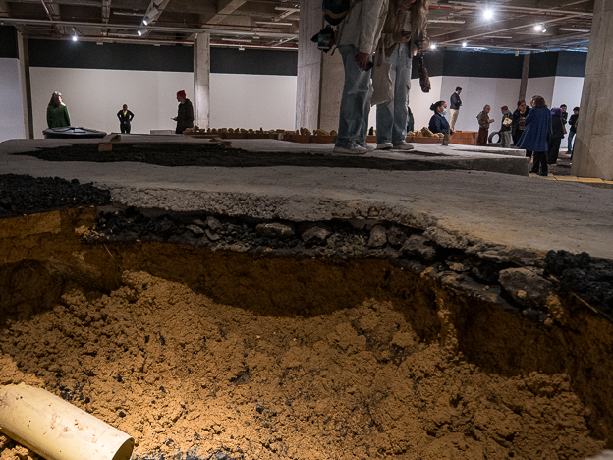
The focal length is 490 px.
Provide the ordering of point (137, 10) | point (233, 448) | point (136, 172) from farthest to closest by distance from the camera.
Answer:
point (137, 10) → point (136, 172) → point (233, 448)

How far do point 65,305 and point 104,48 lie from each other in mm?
17719

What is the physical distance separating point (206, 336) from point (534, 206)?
1.94 m

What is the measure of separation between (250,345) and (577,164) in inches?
397

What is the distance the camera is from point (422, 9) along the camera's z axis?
18.3 feet

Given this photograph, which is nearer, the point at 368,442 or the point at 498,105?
the point at 368,442

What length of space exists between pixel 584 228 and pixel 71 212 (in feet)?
8.35

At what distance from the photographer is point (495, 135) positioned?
19655 millimetres

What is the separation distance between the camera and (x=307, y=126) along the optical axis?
8.33 meters

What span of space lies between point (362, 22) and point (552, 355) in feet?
12.8

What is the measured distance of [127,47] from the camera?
700 inches

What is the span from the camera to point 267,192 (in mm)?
2829

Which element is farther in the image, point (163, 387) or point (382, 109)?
point (382, 109)

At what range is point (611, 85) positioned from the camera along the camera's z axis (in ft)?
33.4

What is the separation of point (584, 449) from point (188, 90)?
1925 cm

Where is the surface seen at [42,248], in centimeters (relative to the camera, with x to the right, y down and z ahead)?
(-146, 10, 248)

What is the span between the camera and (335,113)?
810 cm

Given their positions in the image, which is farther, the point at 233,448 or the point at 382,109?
the point at 382,109

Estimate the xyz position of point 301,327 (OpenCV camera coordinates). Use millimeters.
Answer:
(-56, 548, 2766)

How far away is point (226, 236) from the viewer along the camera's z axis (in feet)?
8.80

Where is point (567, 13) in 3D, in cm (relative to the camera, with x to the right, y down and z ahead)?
(702, -602, 1483)

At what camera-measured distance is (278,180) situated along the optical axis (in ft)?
10.8

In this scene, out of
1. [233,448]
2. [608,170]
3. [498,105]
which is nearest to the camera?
[233,448]
